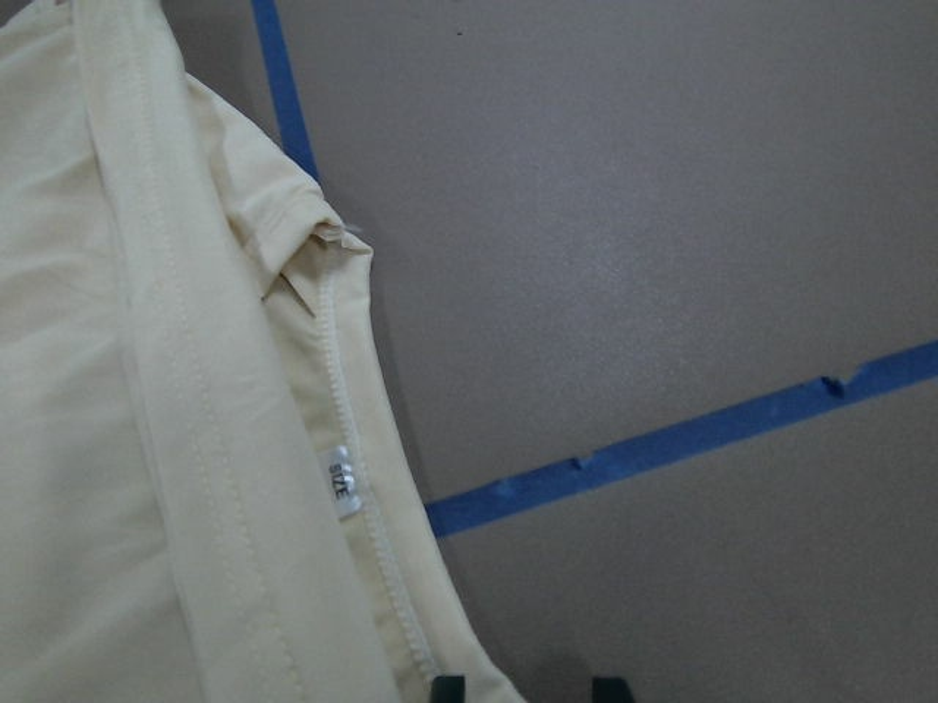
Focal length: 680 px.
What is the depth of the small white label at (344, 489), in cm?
19.6
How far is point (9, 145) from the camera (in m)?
0.26
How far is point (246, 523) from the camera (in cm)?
17.5
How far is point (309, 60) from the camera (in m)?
0.28
